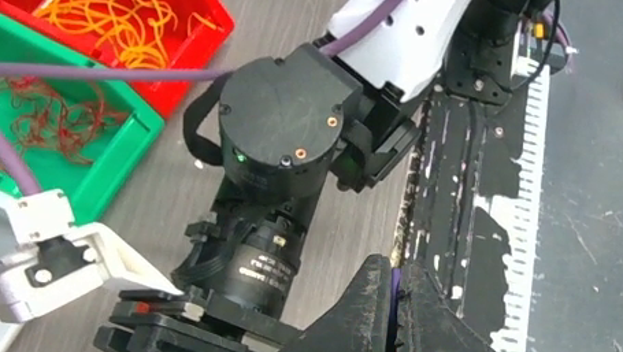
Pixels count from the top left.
(1) Which one is deeper in the image, the surface at x=227, y=288 or the surface at x=88, y=171?
A) the surface at x=88, y=171
B) the surface at x=227, y=288
Solution: A
(2) Quick one: depth of the surface at x=405, y=60?
A) 132 centimeters
B) 32 centimeters
C) 268 centimeters
D) 65 centimeters
Solution: B
(3) how far away is the surface at x=607, y=230 from the camera in this shot
A) 57 centimeters
B) 110 centimeters
C) 30 centimeters
Solution: A
